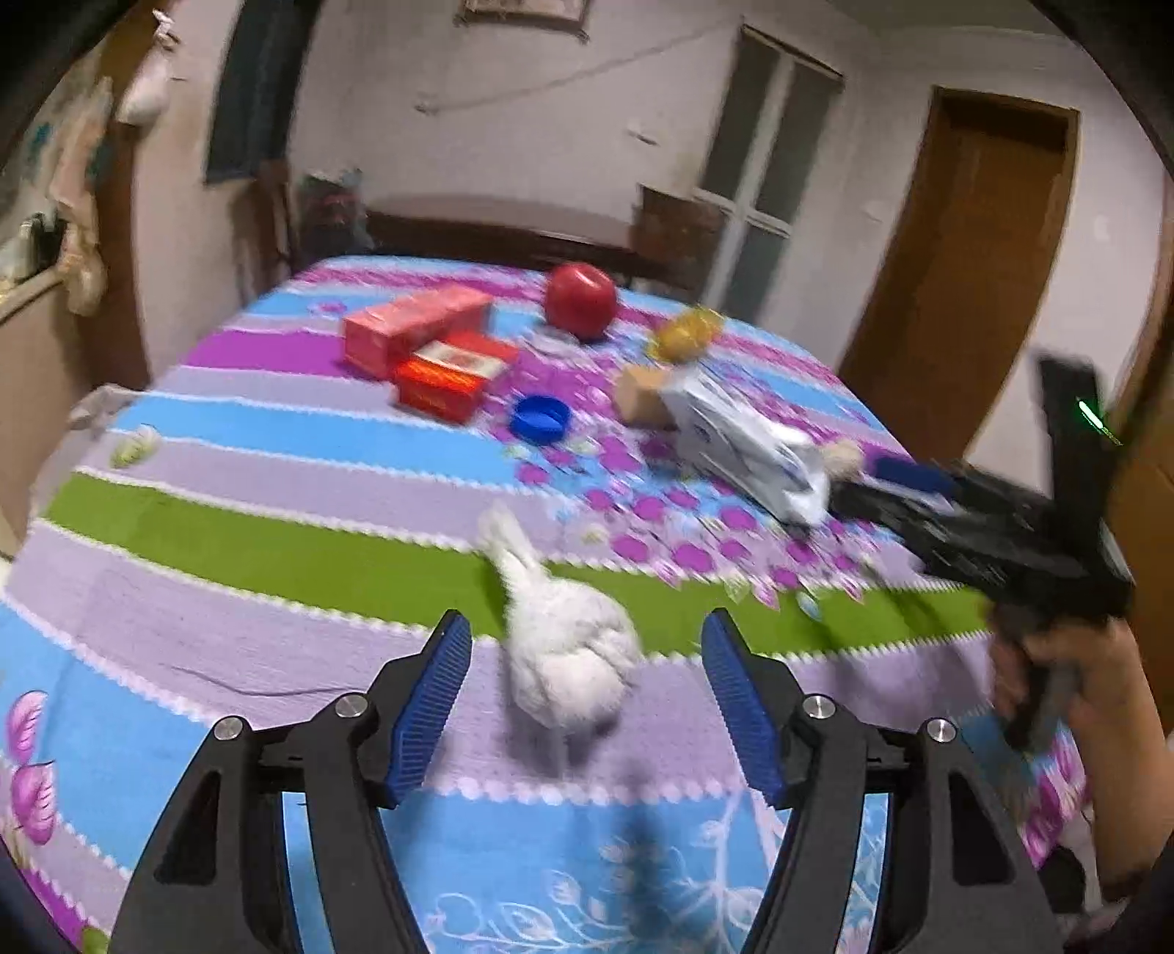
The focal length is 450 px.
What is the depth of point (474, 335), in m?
0.33
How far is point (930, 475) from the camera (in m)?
0.21
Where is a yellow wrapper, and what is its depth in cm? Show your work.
Location: (687, 332)
Edges: (666, 320), (704, 352)
Size in pixels = sqrt((704 - 666)**2 + (352 - 320)**2) = 50 px
Actual size ~ 5.0 cm
Depth = focal length * actual size / size in pixels = 450 * 5.0 / 50 = 45.0 cm
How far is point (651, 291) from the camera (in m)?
2.03
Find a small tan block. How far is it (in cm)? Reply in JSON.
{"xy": [641, 397], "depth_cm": 29.7}
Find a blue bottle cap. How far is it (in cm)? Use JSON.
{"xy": [541, 420], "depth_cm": 28.5}
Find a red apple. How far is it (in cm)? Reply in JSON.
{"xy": [580, 297], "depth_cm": 38.5}
